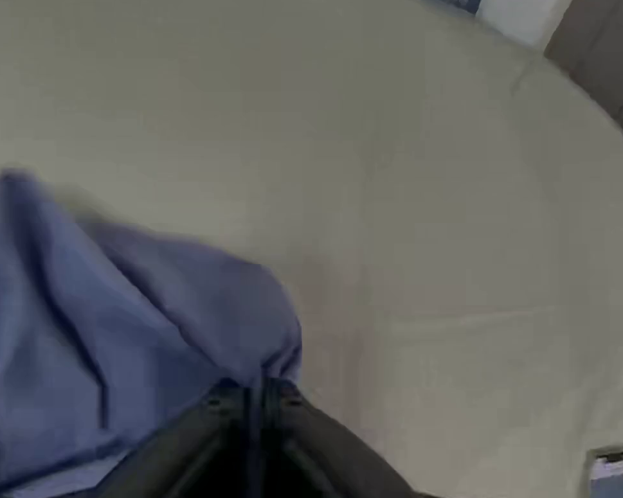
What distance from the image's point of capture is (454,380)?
0.771ft

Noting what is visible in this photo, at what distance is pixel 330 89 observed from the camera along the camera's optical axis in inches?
15.88

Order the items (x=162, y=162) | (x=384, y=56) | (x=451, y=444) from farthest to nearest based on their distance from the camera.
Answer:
(x=384, y=56), (x=162, y=162), (x=451, y=444)

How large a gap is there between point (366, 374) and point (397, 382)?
22 mm

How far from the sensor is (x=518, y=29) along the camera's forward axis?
0.735m

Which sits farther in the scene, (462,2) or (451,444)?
(462,2)

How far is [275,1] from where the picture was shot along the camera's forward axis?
570mm

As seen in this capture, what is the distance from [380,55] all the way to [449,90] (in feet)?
0.388

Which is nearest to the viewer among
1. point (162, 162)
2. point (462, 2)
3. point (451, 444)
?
point (451, 444)

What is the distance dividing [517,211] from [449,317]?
17.3 cm

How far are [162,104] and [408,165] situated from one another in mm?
251

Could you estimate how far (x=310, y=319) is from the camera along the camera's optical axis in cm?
23.4

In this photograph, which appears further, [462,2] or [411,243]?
[462,2]

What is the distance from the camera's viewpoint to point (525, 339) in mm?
266

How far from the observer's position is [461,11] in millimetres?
730

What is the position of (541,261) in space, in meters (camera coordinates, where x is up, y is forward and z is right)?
(-0.016, 0.318, 0.227)

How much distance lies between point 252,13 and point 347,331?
53.1cm

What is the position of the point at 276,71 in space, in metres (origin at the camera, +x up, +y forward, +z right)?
(0.213, 0.403, -0.038)

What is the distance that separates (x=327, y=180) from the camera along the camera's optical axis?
30.9cm

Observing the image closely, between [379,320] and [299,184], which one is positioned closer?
[379,320]

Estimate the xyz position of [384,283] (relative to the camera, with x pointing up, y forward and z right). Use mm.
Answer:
(-25, 264, 54)

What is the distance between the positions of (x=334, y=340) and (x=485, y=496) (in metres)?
0.150

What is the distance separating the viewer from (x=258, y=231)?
261 mm
